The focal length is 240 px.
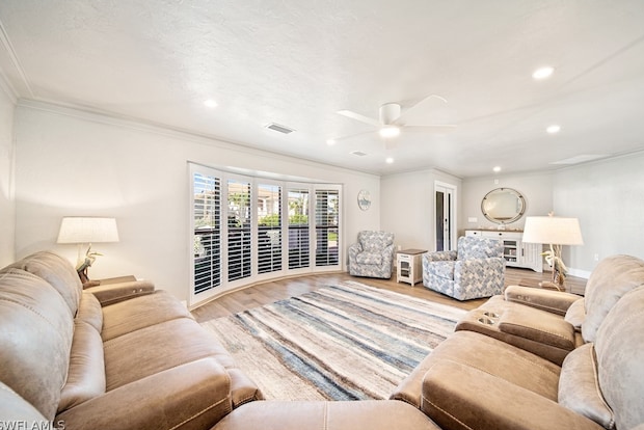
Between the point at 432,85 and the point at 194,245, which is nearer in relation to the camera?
the point at 432,85

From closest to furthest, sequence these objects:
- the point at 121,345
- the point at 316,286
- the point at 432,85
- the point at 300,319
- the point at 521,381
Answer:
1. the point at 521,381
2. the point at 121,345
3. the point at 432,85
4. the point at 300,319
5. the point at 316,286

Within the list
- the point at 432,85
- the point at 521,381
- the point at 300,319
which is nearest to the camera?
the point at 521,381

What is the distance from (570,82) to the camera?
2015 mm

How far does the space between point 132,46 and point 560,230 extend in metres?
3.73

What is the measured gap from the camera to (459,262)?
3.69 metres

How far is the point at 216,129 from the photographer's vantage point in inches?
127

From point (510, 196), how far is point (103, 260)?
8284 mm

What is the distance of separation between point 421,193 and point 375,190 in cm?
116

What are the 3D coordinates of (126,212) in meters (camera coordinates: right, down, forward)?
(-2.29, -0.03, 2.86)

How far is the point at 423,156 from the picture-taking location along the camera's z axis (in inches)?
180

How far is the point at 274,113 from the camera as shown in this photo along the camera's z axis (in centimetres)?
271

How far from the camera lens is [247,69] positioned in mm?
1893

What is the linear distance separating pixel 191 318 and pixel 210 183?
2.32 metres

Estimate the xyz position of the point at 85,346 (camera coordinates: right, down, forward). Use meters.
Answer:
(-1.21, 0.67, 1.27)

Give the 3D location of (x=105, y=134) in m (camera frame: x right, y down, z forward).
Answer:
(-2.42, -0.90, 2.74)

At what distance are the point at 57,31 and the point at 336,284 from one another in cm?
430

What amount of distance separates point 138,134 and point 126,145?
0.66ft

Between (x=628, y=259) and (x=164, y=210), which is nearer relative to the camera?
(x=628, y=259)

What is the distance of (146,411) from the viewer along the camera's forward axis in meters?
0.81

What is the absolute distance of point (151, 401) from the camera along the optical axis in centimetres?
84

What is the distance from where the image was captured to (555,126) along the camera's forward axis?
9.82 feet

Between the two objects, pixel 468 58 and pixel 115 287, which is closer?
pixel 468 58
